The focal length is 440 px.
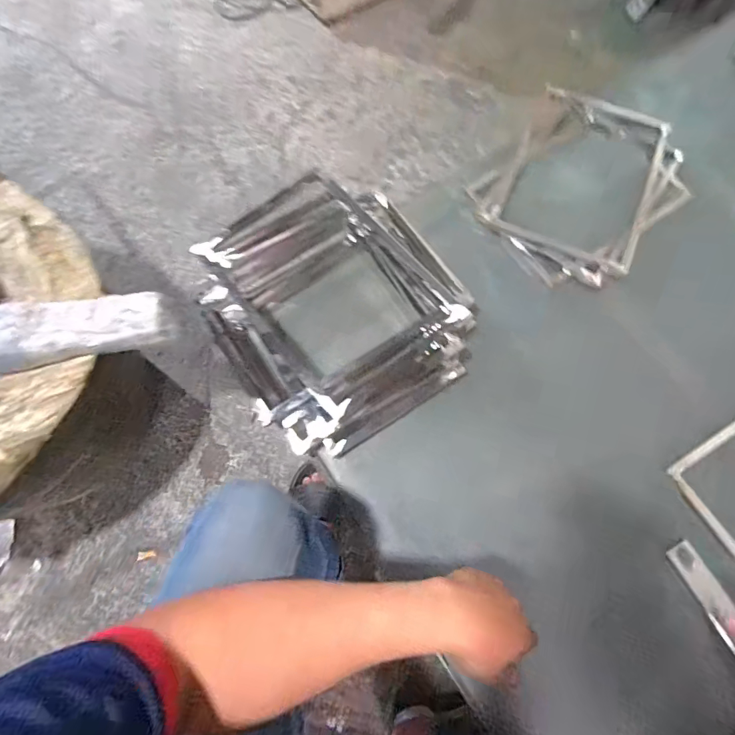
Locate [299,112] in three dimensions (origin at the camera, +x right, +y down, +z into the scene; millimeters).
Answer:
(-185, -692, 1200)

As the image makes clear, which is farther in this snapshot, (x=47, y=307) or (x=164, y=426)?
(x=164, y=426)

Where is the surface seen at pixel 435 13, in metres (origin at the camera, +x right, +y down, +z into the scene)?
(0.199, -1.031, 1.286)

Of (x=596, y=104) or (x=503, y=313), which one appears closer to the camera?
(x=503, y=313)

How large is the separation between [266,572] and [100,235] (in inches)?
41.15

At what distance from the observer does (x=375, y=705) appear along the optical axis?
2.582ft

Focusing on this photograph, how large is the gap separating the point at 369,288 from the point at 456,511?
0.419m

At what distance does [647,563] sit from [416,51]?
1.447 metres

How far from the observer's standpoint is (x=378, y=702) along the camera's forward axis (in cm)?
79.0

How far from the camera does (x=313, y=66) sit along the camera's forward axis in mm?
1249

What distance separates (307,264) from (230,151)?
587 mm

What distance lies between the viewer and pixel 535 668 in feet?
2.210

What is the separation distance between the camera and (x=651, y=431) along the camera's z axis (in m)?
0.706

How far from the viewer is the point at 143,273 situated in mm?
1069

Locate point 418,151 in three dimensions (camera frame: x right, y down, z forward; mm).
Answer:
(136, -576, 1180)

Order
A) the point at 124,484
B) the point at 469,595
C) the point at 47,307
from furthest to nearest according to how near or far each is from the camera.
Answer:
the point at 124,484 > the point at 47,307 > the point at 469,595

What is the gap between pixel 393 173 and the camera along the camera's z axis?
1147mm

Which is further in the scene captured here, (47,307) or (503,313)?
(503,313)

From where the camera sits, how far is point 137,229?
1089 millimetres

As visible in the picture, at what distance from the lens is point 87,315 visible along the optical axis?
567 mm

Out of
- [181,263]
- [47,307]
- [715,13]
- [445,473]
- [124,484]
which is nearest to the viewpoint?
[47,307]

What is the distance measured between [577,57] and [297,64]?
2.641 ft

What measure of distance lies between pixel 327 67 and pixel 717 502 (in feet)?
4.655
